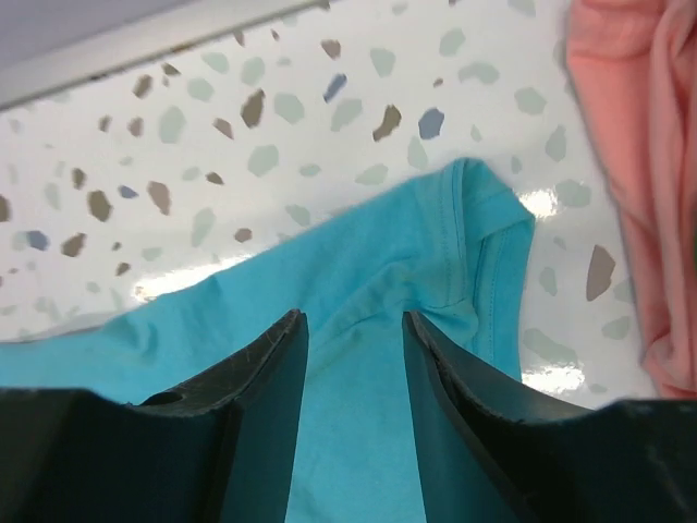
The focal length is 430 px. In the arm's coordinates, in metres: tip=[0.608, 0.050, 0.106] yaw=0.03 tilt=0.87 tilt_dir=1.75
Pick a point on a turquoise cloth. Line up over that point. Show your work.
Turquoise cloth: at (437, 247)
Where the gripper would land: (379, 299)
Error right in the picture: about 0.030 m
Error up in the picture: about 0.027 m
Picture right, in the arm's axes = (cos(yaw), sin(yaw)) = (cos(0.03), sin(0.03)) = (1.000, 0.030)
Picture up, in the arm's axes = (-sin(yaw), cos(yaw)) = (-0.030, 1.000)
Move = error right * picture right + error up * picture up = 0.030 * (1.000, 0.030) + 0.027 * (-0.030, 1.000) = (0.029, 0.028) m
New position = tip + move = (0.608, 0.050) + (0.029, 0.028) = (0.637, 0.078) m
Length of the move = sqrt(0.029^2 + 0.028^2) = 0.040 m
Lined up already (within 0.02 m)? 0.040 >= 0.02, so no
